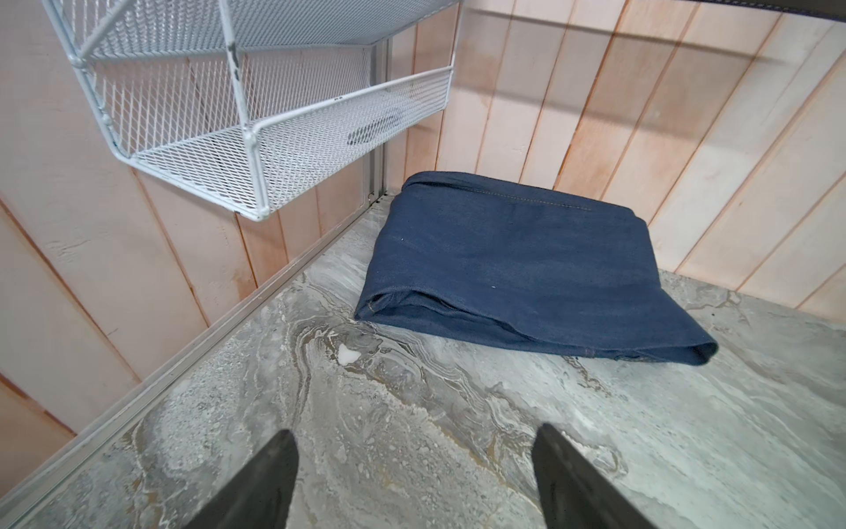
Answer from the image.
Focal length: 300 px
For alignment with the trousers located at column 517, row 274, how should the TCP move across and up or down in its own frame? 11.1 centimetres to the right, 6.1 centimetres down.
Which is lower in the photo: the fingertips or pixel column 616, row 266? The fingertips.
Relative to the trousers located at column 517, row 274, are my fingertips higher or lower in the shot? Lower.
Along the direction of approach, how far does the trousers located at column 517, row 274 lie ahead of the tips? About 22.1 centimetres.
